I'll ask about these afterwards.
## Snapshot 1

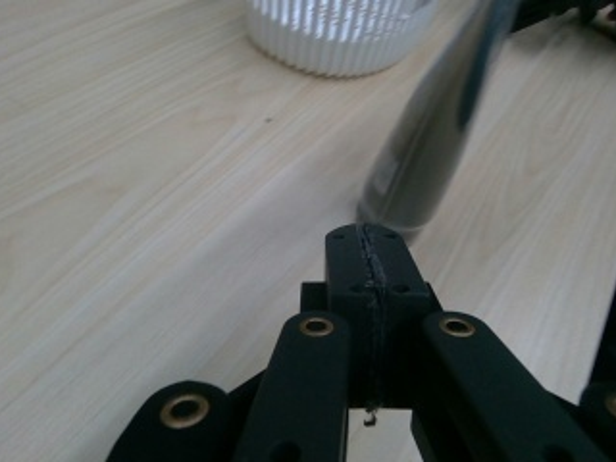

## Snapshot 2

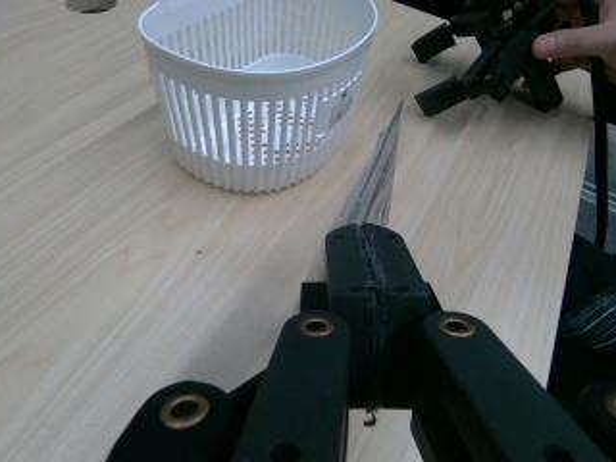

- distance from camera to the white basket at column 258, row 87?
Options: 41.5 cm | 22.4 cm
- 22.4 cm
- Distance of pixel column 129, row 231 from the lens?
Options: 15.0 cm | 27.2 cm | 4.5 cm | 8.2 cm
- 27.2 cm
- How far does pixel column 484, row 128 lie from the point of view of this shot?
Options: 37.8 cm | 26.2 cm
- 37.8 cm
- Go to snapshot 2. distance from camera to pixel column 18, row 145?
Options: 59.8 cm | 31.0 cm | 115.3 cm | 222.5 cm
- 31.0 cm
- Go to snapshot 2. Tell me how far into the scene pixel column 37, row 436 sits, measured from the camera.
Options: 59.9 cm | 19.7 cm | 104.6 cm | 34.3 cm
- 19.7 cm
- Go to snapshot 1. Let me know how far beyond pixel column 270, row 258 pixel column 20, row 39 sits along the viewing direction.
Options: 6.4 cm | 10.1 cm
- 6.4 cm
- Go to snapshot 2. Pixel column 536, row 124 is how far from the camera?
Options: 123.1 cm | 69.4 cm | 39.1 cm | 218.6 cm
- 39.1 cm
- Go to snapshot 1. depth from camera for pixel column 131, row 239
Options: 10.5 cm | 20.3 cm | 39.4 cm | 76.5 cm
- 20.3 cm
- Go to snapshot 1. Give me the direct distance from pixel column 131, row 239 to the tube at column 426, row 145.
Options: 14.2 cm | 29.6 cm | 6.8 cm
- 14.2 cm
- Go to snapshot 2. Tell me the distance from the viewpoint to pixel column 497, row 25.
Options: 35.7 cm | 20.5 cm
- 35.7 cm
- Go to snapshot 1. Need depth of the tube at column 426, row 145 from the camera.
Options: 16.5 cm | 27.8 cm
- 16.5 cm
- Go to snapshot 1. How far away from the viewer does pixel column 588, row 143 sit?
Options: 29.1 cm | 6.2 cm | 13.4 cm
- 29.1 cm
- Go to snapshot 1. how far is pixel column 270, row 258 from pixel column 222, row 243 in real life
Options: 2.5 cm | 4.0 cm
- 2.5 cm
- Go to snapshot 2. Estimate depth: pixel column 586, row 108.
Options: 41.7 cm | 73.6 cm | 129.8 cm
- 41.7 cm
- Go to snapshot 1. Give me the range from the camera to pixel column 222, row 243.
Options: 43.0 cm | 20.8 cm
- 20.8 cm
